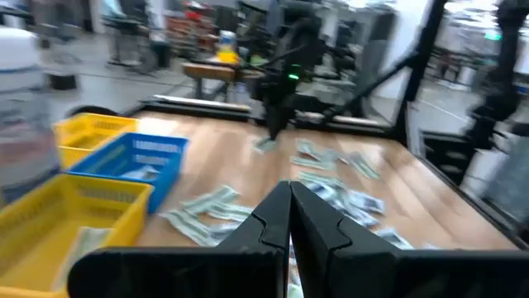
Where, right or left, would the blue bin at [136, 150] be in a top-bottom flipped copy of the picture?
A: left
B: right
A
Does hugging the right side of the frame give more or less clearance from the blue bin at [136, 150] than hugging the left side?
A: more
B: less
A
